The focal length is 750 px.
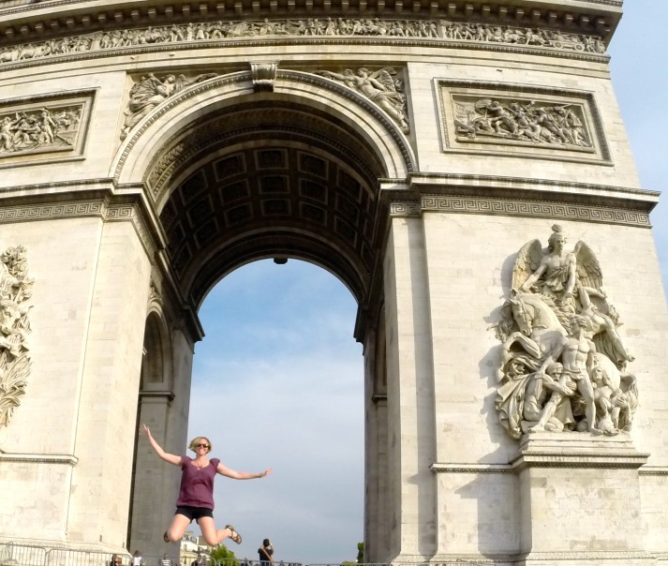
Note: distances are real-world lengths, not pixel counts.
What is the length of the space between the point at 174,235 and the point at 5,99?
17.9 feet

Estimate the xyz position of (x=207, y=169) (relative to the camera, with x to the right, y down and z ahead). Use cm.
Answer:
(-340, -306, 2011)

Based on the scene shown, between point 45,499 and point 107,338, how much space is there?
10.9ft

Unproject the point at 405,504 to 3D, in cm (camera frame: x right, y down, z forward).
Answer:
(132, 409, 1370)

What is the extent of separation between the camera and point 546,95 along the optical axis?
17822 millimetres

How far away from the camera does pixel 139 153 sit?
17181 millimetres

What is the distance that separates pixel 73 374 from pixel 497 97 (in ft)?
37.2

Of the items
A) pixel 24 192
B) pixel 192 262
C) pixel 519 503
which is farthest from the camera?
pixel 192 262

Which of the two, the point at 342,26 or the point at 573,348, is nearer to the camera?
the point at 573,348

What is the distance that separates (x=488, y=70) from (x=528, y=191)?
3711 millimetres

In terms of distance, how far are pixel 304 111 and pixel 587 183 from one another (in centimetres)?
687

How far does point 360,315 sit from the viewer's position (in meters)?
23.4

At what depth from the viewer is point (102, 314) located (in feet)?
51.3

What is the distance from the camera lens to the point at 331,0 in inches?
728

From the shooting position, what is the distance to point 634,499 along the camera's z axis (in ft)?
42.1

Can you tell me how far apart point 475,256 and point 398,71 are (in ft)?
17.6

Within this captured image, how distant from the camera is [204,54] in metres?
18.4

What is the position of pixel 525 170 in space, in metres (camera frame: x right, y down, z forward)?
(4.24, -2.50, 16.59)

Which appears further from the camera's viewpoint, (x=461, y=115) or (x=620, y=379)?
(x=461, y=115)

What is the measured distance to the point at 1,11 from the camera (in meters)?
19.3

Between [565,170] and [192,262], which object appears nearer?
[565,170]

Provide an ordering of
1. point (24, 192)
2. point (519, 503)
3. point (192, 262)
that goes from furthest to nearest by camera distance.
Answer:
point (192, 262)
point (24, 192)
point (519, 503)

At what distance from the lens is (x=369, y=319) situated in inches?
875
